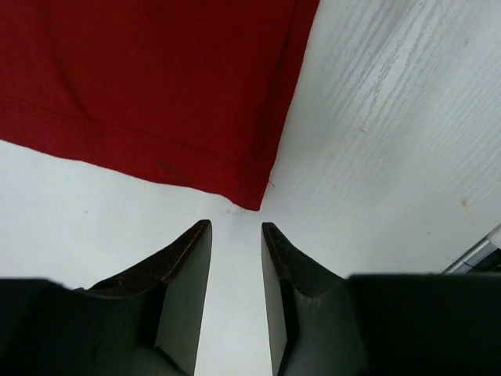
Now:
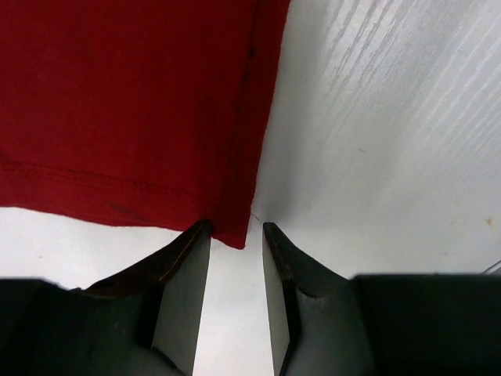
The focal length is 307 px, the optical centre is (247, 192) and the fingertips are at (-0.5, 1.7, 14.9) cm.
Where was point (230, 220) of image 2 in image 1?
[251, 183]
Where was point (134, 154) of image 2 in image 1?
[186, 119]
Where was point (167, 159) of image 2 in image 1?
[210, 125]
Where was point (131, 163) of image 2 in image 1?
[182, 127]
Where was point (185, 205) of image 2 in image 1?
[218, 167]
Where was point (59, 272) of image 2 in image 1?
[98, 228]
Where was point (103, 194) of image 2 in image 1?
[155, 153]
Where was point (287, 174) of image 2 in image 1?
[301, 146]
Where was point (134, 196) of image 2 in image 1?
[179, 156]
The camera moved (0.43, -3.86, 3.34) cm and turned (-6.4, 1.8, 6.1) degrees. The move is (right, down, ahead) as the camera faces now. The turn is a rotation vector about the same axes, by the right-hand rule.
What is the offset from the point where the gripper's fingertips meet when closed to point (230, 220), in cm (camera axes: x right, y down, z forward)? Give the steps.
In image 1: (251, 183)
Lens distortion: small
Without the rotation = (251, 183) rotated by (6.4, -1.8, -6.1) degrees = (239, 149)
Shift in y = 149 − 220 = -71 px
Pixels from centre = 149 − 192 = -43 px
Depth = (focal length × move down − pixels from centre × move ahead) ÷ shift = (307 × (-3.86) − (-43) × 3.34) ÷ (-71) = (-1185.02 − (-143.62)) ÷ (-71) = -1041.4 ÷ (-71) = 14.7 cm
Right of the camera = (x − centre x) × depth ÷ focal length = (230 − 247) × 14.7 ÷ 307 = -0.8 cm
Down from the camera = (y − centre y) × depth ÷ focal length = (220 − 192) × 14.7 ÷ 307 = 1.3 cm
From the fingertips = (right, down, depth) − fingertips = (-0.8, 1.3, 14.7) − (-0.5, 1.7, 14.9) = (-0.3, -0.4, -0.2) cm
Between the fingers? yes
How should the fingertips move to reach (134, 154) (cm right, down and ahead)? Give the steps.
In image 1: (186, 119)
Lens distortion: small
Without the rotation = (186, 119) rotated by (6.4, -1.8, -6.1) degrees = (164, 89)
Shift in y = 89 − 154 = -65 px
Pixels from centre = 89 − 192 = -103 px
Depth = (focal length × move down − pixels from centre × move ahead) ÷ shift = (307 × (-3.86) − (-103) × 3.34) ÷ (-65) = (-1185.02 − (-344.02)) ÷ (-65) = -841 ÷ (-65) = 12.9 cm
Right of the camera = (x − centre x) × depth ÷ focal length = (134 − 247) × 12.9 ÷ 307 = -4.7 cm
Down from the camera = (y − centre y) × depth ÷ focal length = (154 − 192) × 12.9 ÷ 307 = -1.6 cm
From the fingertips = (right, down, depth) − fingertips = (-4.7, -1.6, 12.9) − (-0.5, 1.7, 14.9) = (-4.2, -3.3, -2.0) cm
Between the fingers? no
